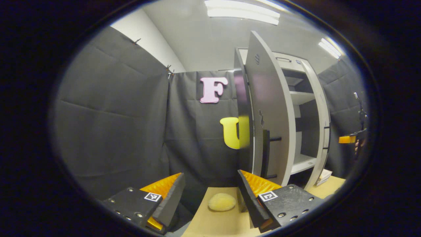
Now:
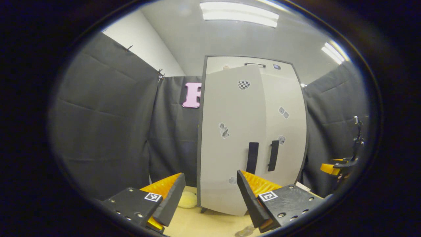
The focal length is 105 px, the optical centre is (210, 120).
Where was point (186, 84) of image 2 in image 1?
[201, 79]
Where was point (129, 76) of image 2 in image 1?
[139, 71]
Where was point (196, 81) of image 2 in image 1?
[211, 76]
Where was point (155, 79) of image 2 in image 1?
[164, 75]
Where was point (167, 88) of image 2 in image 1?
[180, 84]
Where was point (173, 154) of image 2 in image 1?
[196, 155]
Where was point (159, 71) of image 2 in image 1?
[167, 67]
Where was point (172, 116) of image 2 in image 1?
[190, 114]
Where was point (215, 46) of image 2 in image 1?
[219, 42]
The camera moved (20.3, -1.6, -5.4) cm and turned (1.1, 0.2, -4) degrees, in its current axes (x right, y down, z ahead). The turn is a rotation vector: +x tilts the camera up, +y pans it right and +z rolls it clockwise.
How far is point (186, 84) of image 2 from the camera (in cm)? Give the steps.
Same point in image 1: (201, 79)
Lens distortion: too large to triangulate
Depth by eye: about 110.3 cm
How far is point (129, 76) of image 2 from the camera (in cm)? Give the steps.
Same point in image 1: (139, 71)
Lens distortion: too large to triangulate
Depth by eye: about 68.2 cm
